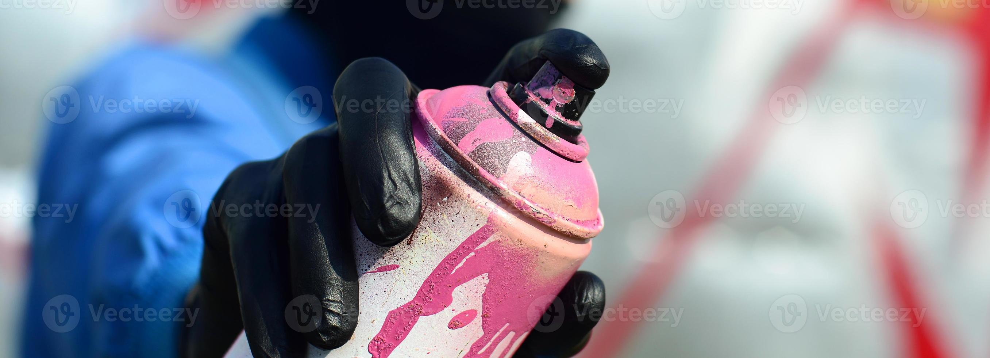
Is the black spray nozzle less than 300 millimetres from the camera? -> yes
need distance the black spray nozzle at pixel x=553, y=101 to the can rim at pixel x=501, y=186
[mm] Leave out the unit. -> 38
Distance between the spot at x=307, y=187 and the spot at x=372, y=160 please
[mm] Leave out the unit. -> 29
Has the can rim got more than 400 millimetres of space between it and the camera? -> no
